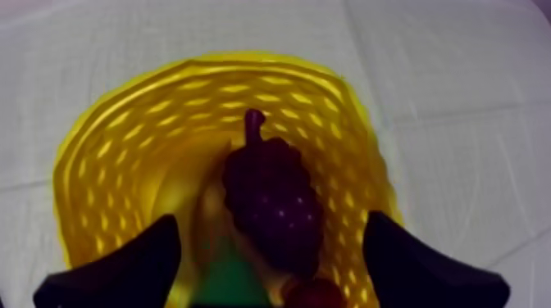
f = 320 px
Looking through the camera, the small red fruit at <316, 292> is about 0.22 m away.
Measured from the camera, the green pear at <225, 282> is 0.23 m away.
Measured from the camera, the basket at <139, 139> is 0.19 m away.
